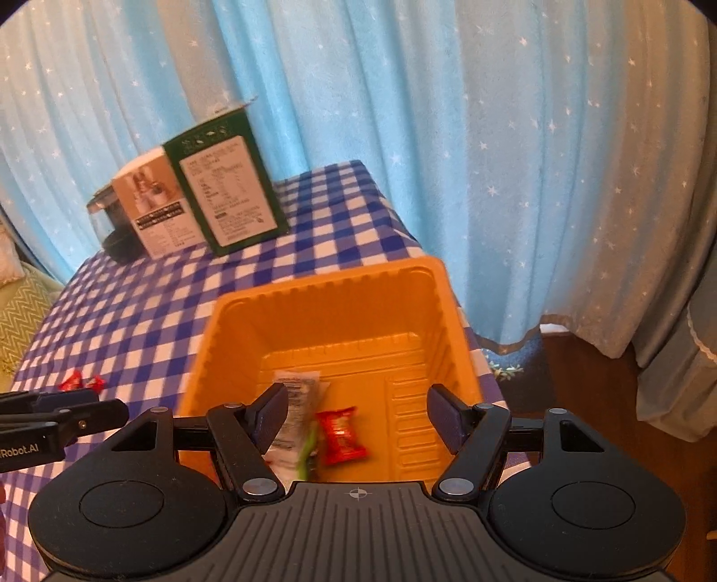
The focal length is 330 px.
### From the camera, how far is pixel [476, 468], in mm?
around 62 millimeters

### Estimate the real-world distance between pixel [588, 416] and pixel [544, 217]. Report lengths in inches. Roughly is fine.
around 27 inches

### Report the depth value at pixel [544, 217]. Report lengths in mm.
around 728 millimeters

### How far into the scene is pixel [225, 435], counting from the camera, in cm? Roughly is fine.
around 7 centimeters

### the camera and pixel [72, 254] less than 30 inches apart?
no

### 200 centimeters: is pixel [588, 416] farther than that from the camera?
no

